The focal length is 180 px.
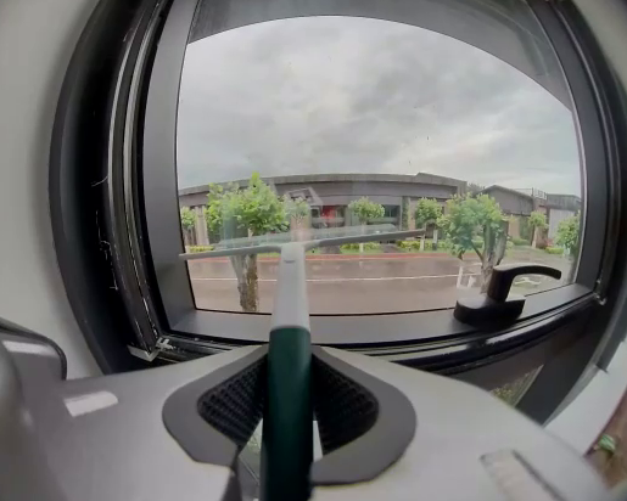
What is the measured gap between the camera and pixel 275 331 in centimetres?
9.5

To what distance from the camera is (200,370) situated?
59 mm

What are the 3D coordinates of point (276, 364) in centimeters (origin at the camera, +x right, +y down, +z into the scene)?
(-1.8, 5.9, 8.4)

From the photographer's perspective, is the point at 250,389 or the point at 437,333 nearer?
the point at 250,389

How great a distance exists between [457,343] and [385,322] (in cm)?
7.8

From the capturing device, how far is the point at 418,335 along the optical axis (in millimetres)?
164

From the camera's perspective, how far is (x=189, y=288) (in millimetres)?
203

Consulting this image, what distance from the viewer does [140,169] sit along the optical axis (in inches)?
4.85

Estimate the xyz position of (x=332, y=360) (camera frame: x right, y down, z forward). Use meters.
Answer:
(0.011, 0.055, 0.083)

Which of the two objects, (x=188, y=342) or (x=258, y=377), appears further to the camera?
(x=188, y=342)

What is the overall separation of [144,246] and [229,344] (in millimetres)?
129

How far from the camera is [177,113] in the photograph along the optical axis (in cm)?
16.0

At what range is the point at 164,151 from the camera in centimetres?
15.2

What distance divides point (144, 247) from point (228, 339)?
12.5cm

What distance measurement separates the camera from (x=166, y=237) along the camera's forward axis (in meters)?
0.165

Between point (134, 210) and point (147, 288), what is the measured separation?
78 mm

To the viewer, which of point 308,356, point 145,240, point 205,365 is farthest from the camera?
point 145,240
